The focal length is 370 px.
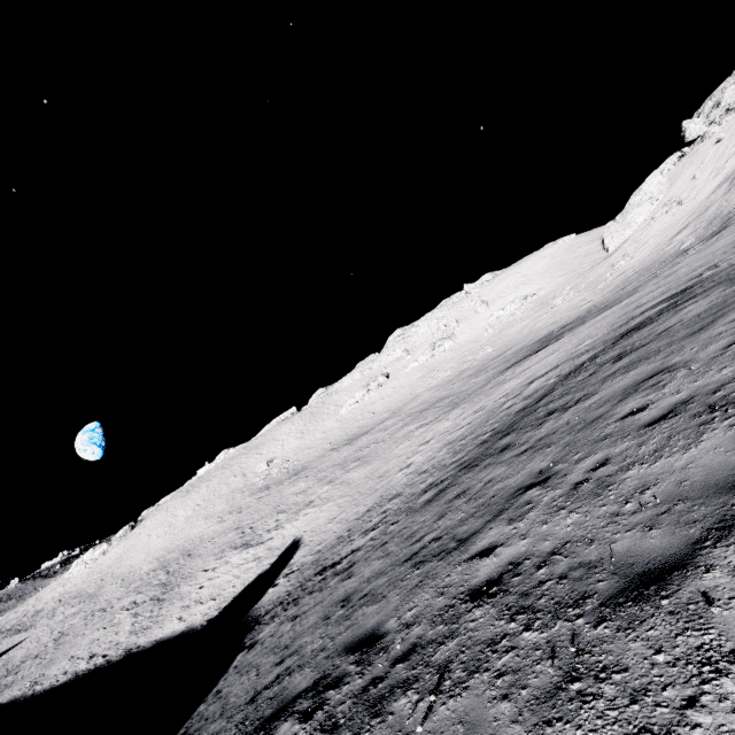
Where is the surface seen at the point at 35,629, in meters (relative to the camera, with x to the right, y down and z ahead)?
(-45.12, 35.61, 49.88)

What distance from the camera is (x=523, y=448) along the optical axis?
1052 cm

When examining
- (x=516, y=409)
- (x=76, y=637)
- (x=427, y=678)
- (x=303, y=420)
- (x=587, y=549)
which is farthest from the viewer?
(x=303, y=420)

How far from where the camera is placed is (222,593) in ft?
95.0

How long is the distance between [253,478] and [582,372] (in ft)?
198

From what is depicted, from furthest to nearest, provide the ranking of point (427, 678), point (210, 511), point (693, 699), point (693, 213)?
point (210, 511) → point (693, 213) → point (427, 678) → point (693, 699)

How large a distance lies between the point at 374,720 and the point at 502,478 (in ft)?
20.7

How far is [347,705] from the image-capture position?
15.0 feet

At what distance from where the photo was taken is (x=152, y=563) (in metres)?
52.5

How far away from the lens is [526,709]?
2834mm

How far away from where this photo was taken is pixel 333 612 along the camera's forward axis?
923 cm

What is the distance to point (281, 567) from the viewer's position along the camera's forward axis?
26125 mm

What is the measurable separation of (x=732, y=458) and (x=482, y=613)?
330cm

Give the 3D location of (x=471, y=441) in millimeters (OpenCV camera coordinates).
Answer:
(5082, 3622, 17969)

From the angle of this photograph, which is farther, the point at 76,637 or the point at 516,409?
the point at 76,637

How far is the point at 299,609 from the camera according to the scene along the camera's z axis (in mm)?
13453

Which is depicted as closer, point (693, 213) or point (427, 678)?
point (427, 678)

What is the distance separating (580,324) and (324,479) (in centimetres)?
3066

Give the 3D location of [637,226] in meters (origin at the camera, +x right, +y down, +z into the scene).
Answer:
(39.83, -20.72, 54.12)

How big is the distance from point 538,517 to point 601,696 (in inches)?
136

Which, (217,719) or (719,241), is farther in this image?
(719,241)

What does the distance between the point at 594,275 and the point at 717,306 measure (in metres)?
49.7

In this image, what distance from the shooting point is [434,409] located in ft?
132
